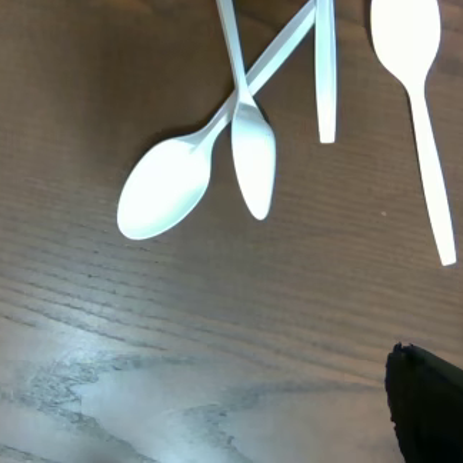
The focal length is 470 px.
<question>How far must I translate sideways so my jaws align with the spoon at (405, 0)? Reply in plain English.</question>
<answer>Taken left-right from the claw, the spoon at (405, 0) is located 12.6 cm right.</answer>
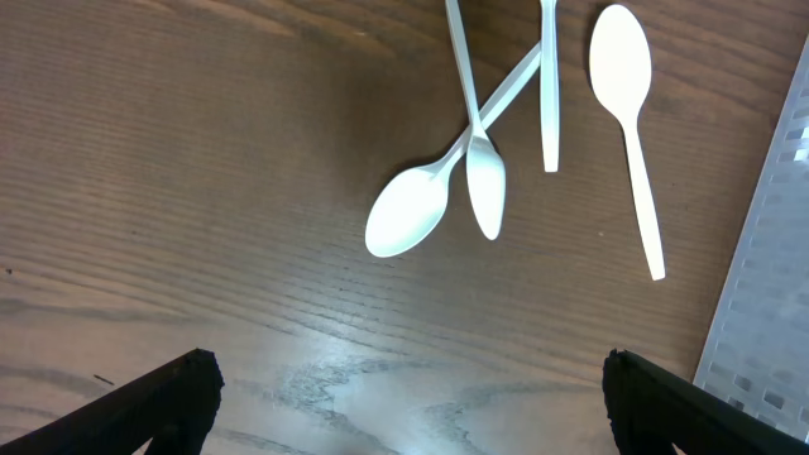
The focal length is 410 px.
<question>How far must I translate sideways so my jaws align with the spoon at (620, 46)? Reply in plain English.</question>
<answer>Taken left-right from the claw, the spoon at (620, 46) is located 12.6 cm right.</answer>
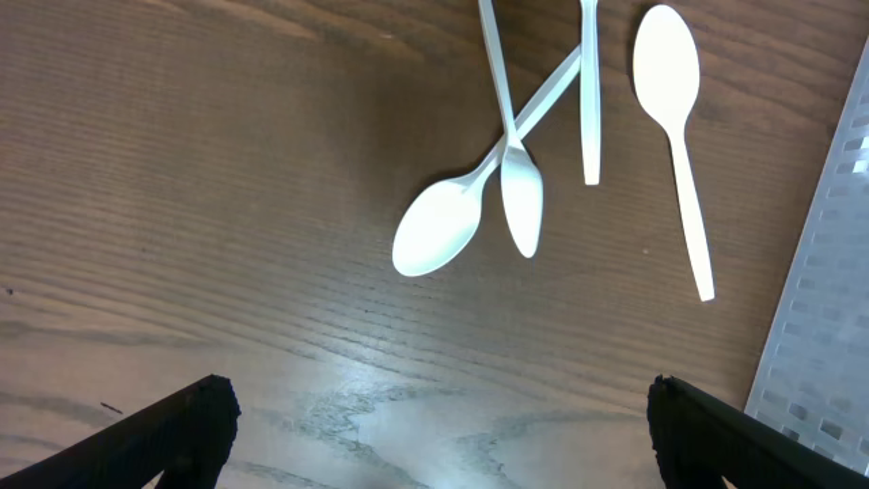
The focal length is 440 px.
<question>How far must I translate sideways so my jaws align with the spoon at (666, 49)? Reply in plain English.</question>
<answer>Taken left-right from the claw, the spoon at (666, 49) is located 12.6 cm right.</answer>
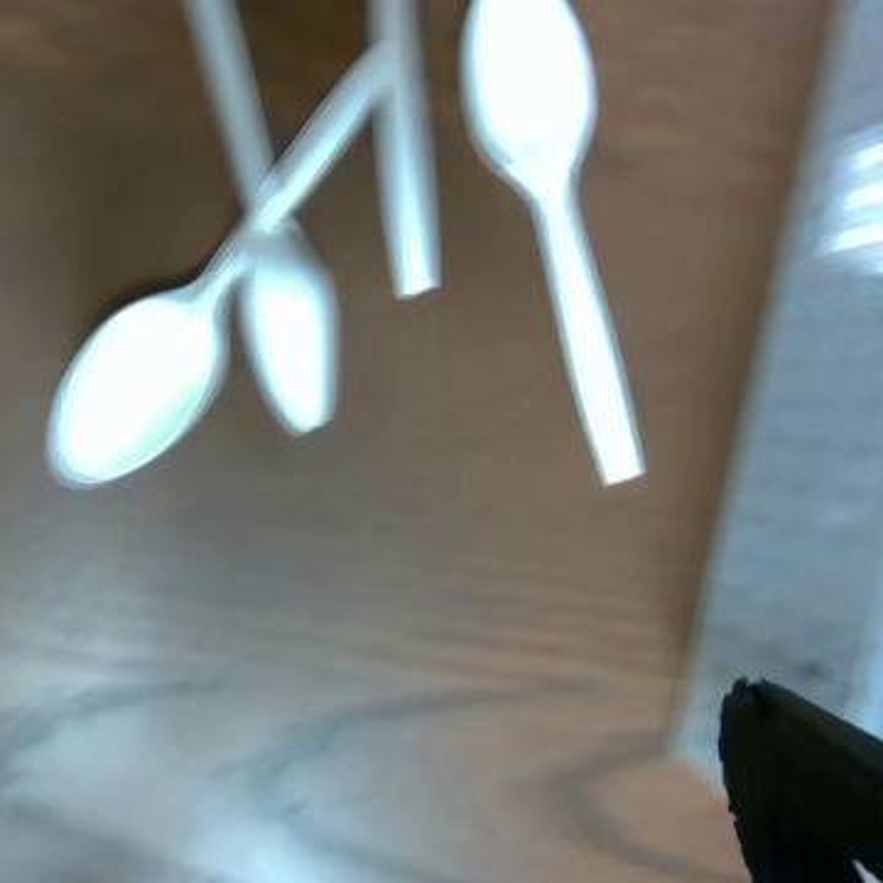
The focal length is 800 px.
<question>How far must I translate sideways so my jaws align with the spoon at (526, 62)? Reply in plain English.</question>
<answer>Taken left-right from the claw, the spoon at (526, 62) is located 5.9 cm right.</answer>
